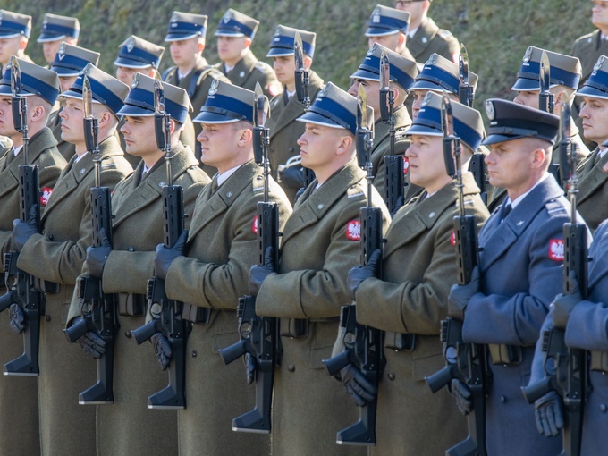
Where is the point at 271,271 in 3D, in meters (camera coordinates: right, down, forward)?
(-0.16, 0.22, 12.94)

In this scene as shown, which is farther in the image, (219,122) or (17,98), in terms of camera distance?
(17,98)

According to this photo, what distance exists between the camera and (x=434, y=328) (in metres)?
11.4

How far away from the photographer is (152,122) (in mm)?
15020

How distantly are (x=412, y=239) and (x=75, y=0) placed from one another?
28.3 metres

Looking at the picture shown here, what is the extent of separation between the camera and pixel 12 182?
16.9 metres

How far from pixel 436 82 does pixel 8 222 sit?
3012 mm

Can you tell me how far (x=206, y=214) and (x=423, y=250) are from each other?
7.46ft

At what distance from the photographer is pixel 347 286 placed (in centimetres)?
1222

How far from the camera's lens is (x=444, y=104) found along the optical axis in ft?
38.3

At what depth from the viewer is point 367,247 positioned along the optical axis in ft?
39.4

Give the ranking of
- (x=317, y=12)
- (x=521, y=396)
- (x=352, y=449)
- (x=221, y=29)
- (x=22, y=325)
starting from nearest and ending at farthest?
(x=521, y=396) < (x=352, y=449) < (x=22, y=325) < (x=221, y=29) < (x=317, y=12)

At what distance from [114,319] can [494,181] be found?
4190mm

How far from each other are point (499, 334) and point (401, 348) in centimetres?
123

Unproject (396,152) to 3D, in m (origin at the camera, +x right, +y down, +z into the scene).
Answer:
(0.58, -0.47, 16.20)

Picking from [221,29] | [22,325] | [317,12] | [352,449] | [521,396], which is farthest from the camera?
[317,12]

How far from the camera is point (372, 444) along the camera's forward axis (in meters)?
12.1

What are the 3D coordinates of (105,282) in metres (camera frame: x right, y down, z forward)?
(-1.10, 0.30, 14.43)

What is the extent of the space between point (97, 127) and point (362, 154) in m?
3.20

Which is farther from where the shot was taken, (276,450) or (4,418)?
(4,418)

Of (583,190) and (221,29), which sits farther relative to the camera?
(221,29)

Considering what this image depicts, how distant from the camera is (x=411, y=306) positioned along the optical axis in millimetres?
11334

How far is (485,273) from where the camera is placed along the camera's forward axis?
437 inches
